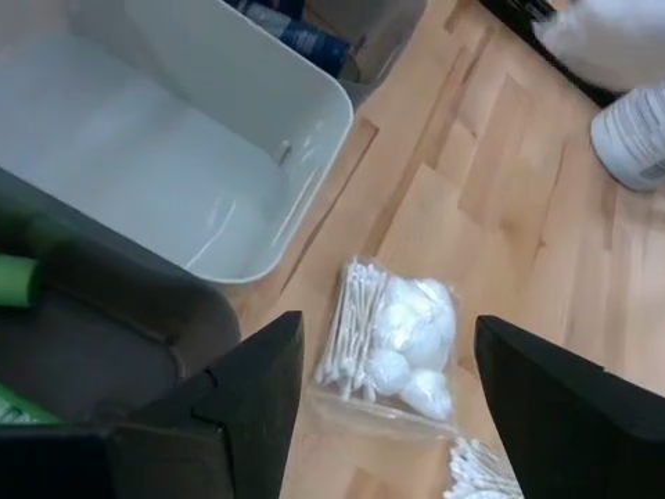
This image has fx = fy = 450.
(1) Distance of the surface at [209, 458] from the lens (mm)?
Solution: 54
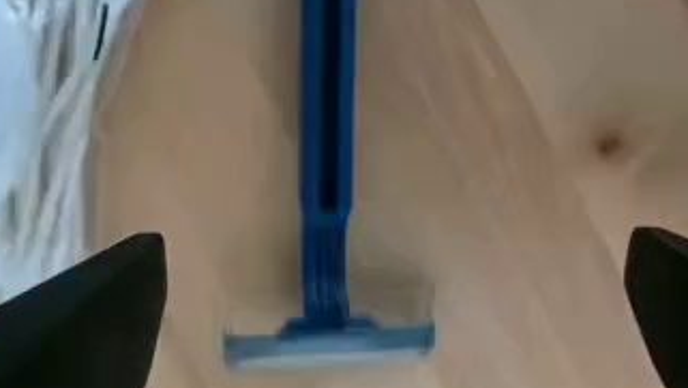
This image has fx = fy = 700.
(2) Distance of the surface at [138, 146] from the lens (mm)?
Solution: 140
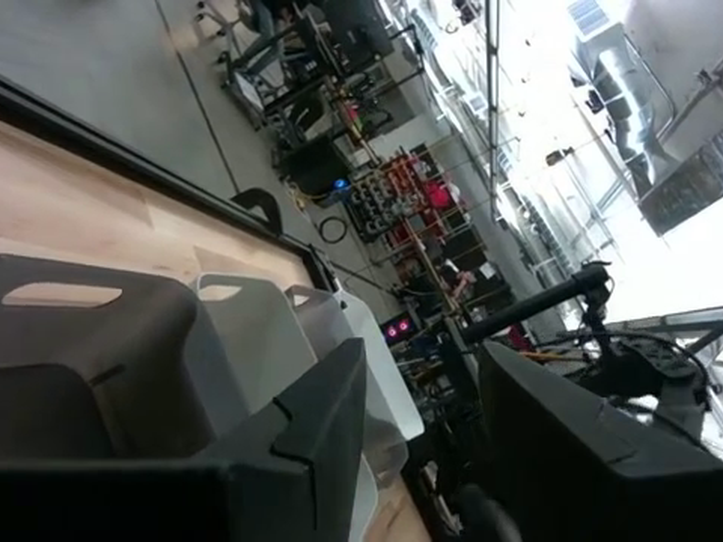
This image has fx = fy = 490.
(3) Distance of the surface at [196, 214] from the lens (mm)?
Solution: 593
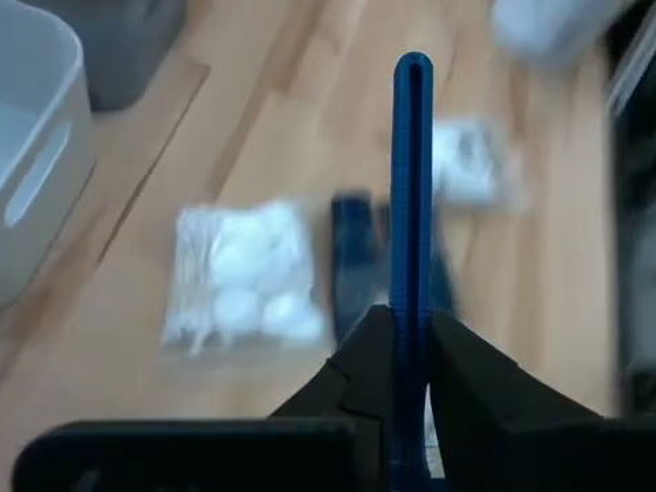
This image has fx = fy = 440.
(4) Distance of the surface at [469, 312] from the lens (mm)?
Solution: 307
